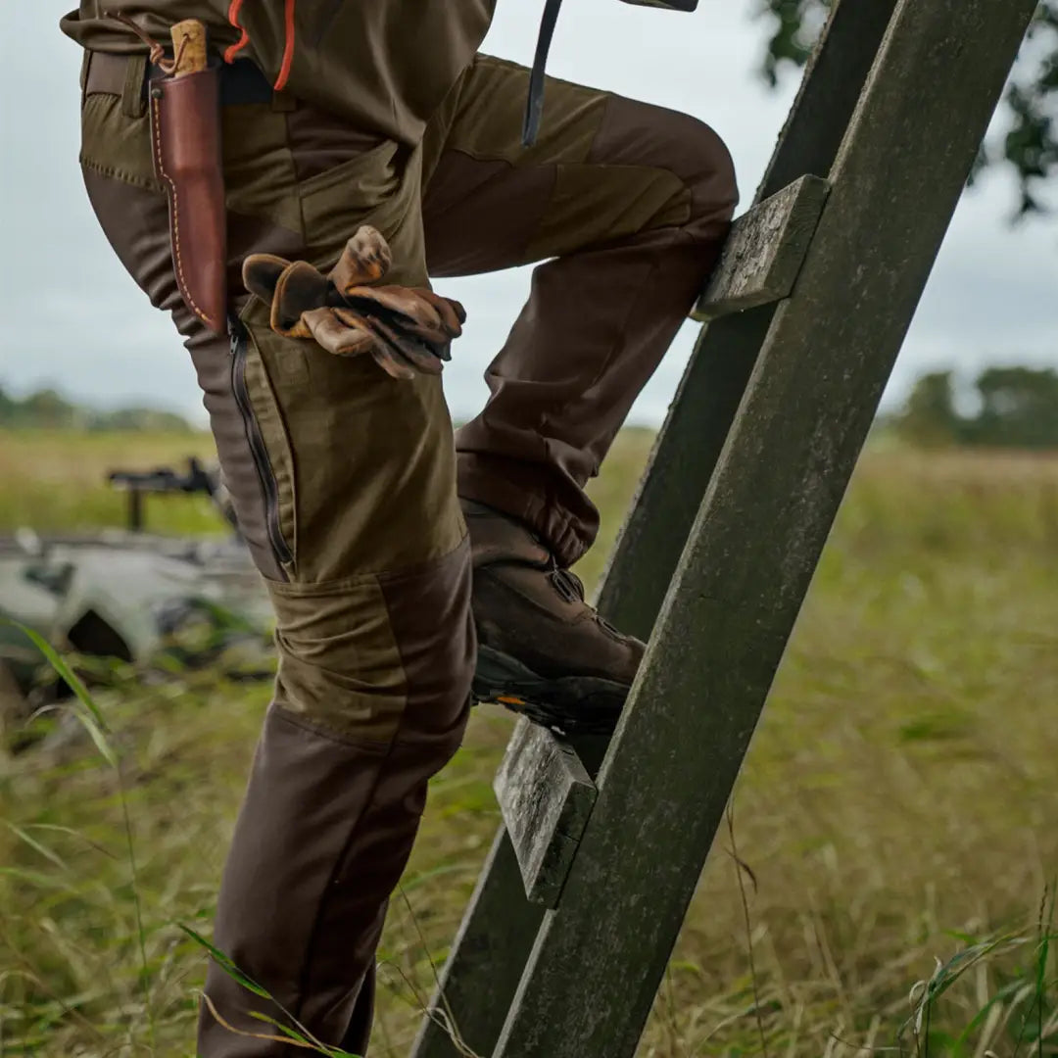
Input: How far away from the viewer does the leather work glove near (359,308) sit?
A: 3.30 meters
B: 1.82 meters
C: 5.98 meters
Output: B
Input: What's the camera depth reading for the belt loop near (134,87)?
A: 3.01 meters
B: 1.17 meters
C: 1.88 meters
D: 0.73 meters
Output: C
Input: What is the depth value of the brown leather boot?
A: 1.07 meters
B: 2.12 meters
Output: B
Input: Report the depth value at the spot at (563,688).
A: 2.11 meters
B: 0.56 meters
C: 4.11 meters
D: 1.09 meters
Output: A
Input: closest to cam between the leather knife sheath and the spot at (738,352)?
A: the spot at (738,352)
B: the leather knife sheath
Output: B
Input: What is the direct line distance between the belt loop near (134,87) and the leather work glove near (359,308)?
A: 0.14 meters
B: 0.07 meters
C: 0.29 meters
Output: C
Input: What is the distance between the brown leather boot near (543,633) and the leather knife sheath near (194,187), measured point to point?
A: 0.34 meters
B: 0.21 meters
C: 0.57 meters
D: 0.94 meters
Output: C
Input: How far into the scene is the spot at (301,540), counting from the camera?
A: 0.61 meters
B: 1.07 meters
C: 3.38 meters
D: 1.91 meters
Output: D
